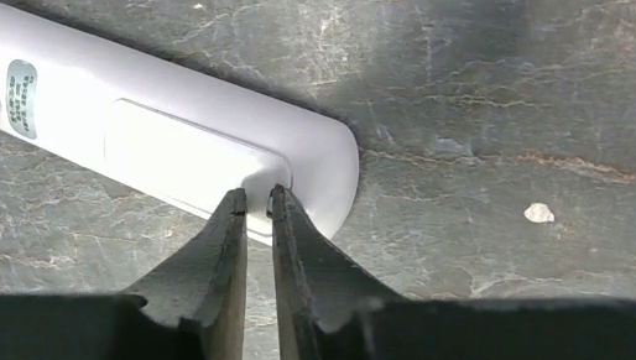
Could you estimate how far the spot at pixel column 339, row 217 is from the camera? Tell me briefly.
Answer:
Approximately 6.3 inches.
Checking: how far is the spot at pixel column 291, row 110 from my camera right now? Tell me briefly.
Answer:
Estimated at 5.9 inches.
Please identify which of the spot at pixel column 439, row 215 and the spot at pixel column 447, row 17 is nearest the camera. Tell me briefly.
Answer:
It's the spot at pixel column 447, row 17.
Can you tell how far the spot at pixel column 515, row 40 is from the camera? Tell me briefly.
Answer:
5.2 inches from the camera.
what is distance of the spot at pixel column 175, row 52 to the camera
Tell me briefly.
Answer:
Maybe 6.5 inches.
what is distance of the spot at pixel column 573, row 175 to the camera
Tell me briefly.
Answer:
Maybe 5.7 inches.
